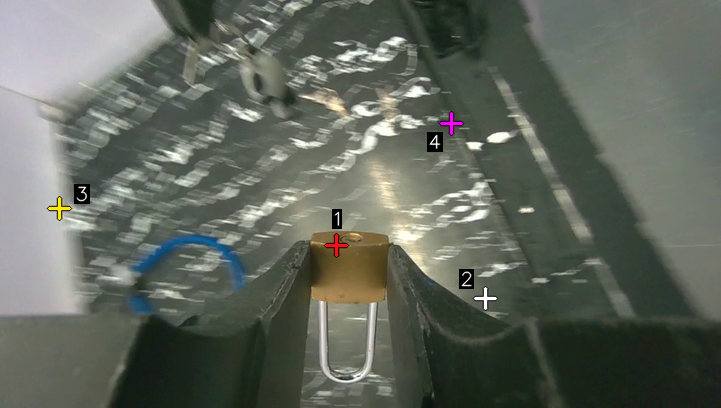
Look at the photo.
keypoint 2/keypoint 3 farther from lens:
keypoint 3
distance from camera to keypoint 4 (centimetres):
45.2
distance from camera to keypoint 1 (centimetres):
13.5
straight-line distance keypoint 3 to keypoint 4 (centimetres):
74.1
